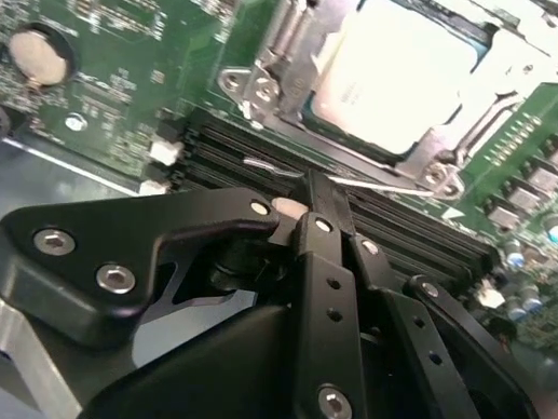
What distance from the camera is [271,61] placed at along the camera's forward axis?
0.471ft

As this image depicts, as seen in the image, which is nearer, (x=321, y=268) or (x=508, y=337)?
(x=321, y=268)

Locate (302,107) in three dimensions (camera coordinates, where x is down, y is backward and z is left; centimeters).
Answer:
(-3.6, -15.1, -0.8)

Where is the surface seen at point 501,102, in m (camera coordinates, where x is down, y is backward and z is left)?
(-0.036, -0.139, -0.074)

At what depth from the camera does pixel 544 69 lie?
13.3cm

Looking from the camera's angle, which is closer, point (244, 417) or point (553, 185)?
point (244, 417)

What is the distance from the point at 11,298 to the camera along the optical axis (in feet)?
0.223

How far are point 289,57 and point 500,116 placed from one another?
73 mm

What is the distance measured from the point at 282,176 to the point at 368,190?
0.036 m

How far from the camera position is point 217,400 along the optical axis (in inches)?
2.49

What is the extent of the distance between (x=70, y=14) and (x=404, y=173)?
133 millimetres

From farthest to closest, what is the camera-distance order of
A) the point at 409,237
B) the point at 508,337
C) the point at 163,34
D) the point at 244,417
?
1. the point at 508,337
2. the point at 409,237
3. the point at 163,34
4. the point at 244,417

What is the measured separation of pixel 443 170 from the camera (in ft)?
0.519

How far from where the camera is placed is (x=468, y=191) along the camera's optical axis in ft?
0.556

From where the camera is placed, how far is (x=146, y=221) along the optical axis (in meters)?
0.086

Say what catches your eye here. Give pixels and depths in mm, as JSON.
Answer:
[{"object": "socket", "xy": [271, 75], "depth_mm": 147}, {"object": "cpu", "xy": [399, 69], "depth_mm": 136}]

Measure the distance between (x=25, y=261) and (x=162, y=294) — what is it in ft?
0.107

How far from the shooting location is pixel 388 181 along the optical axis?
172 millimetres
